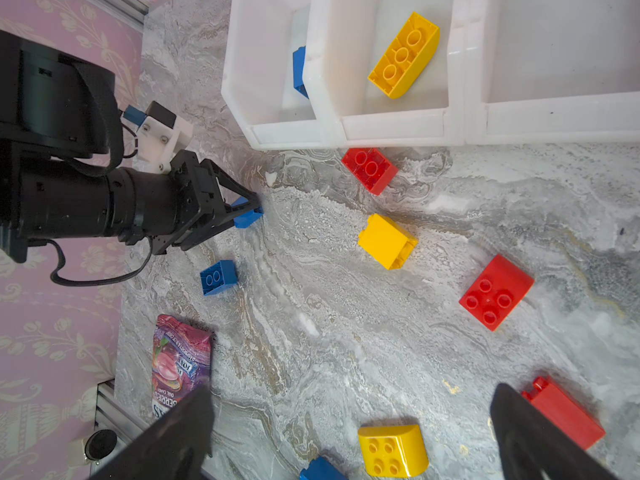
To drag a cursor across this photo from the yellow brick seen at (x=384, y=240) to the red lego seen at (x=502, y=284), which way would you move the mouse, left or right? Right
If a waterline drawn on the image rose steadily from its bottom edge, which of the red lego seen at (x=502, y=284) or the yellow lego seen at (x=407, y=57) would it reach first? The red lego
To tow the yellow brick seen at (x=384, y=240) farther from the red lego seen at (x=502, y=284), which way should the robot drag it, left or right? Left
